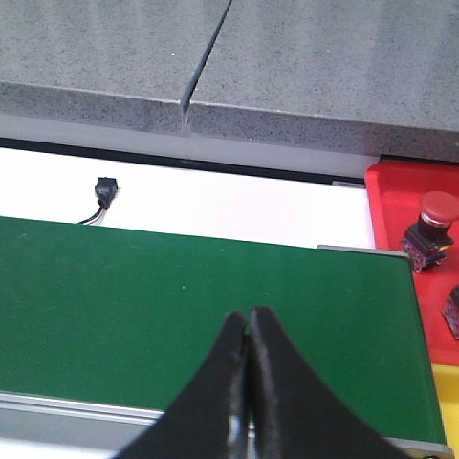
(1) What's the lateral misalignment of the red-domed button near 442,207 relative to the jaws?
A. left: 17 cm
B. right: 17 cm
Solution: B.
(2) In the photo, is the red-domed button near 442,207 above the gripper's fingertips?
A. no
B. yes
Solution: B.
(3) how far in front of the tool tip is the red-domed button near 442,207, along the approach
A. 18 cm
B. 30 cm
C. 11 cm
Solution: B.
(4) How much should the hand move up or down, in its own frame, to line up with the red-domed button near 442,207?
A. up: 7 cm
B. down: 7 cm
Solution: B.
